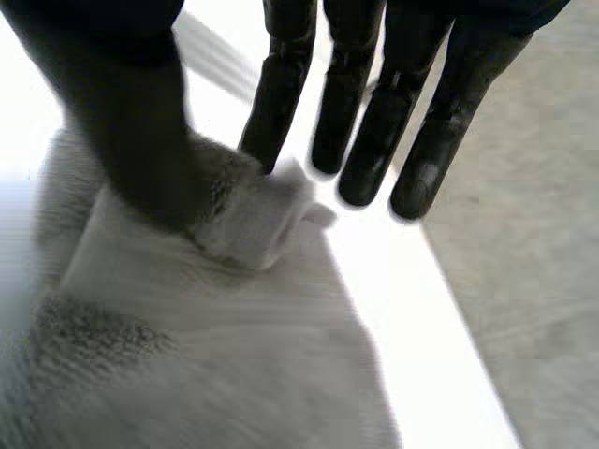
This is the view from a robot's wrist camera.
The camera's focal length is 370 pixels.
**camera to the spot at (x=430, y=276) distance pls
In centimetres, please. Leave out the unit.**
55.5

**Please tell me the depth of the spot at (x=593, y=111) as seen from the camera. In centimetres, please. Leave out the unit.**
54.2

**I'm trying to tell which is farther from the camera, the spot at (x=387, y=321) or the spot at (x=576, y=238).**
spot at (x=576, y=238)

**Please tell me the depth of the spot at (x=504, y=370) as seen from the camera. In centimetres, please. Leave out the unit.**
52.9

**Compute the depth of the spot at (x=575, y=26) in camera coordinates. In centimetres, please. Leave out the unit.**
59.1

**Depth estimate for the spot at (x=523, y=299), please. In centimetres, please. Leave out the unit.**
53.7

